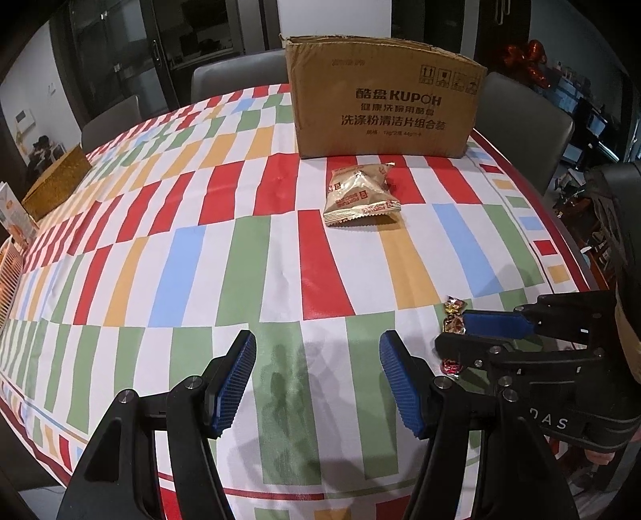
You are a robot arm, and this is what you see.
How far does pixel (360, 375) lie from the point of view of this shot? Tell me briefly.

Measured from the camera, pixel (360, 375) is 0.149 m away.

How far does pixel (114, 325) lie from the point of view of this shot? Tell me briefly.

Measured from the camera, pixel (114, 325) is 0.173 m away.

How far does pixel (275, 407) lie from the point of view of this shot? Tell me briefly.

Measured from the camera, pixel (275, 407) is 0.140 m away.

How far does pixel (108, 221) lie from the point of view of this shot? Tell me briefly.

Measured from the camera, pixel (108, 221) is 0.260 m away.

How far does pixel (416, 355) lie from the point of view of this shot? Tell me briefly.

Measured from the camera, pixel (416, 355) is 0.154 m away.

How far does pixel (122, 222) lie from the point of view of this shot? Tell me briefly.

Measured from the camera, pixel (122, 222) is 0.253 m away.

